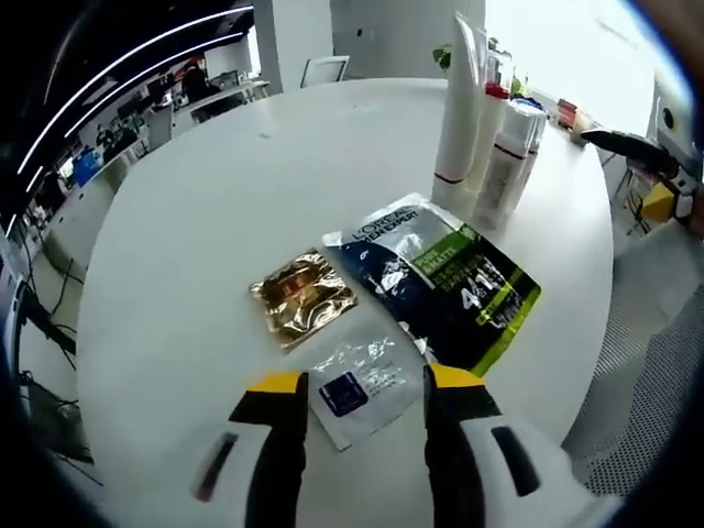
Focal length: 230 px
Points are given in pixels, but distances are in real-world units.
The direct distance between pixel (318,426) and pixel (253,220) works out to 19.7cm.
Going straight from pixel (422,232) to pixel (420,377) covers 12.0cm.
The depth of pixel (422,232) is 19.4cm.
The distance from pixel (505,326) to pixel (234,80) is 387.2cm.
In camera coordinates, pixel (234,80) has a depth of 221.6cm.
